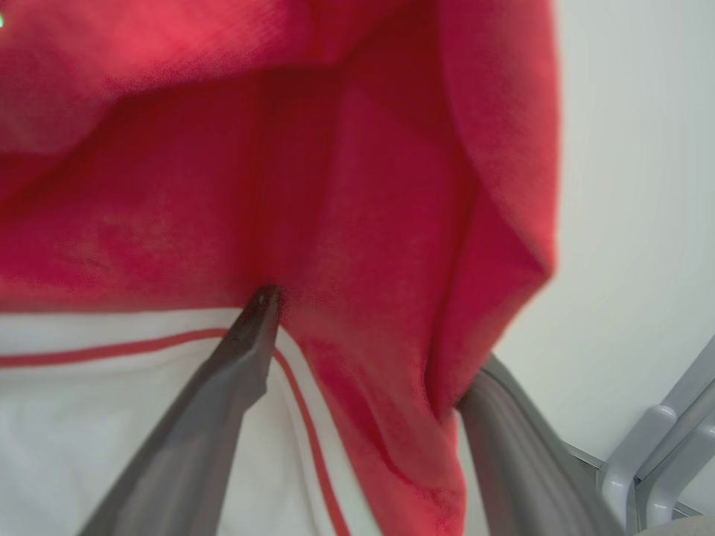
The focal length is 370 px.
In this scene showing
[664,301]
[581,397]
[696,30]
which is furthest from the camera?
[581,397]

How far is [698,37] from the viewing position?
0.42m

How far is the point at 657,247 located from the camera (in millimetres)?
516

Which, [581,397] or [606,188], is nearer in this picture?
[606,188]

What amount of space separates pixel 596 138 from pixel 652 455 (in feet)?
1.69

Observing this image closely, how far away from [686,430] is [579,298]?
25.9 centimetres

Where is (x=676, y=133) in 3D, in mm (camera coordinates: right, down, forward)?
(406, -171, 467)

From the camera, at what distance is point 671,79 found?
1.480ft

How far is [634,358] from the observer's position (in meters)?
0.57

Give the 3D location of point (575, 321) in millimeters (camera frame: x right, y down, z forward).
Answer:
(350, 87, 600)

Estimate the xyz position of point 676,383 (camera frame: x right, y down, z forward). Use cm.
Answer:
(48.1, 17.4, 55.7)

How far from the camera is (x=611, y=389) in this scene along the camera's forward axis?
606 millimetres

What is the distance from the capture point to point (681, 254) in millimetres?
506

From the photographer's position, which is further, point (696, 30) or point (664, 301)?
point (664, 301)

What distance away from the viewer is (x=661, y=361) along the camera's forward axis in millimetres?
558

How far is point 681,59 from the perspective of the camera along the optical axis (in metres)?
0.44

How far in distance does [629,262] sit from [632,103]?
218mm

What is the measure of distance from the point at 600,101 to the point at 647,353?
14.84 inches

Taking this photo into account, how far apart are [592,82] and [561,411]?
1.745 feet

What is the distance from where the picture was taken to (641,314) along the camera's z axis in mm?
552

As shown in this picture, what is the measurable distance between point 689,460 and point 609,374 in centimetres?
17.1

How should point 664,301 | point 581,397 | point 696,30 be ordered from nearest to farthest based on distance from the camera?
point 696,30 < point 664,301 < point 581,397

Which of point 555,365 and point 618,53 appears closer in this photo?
point 618,53
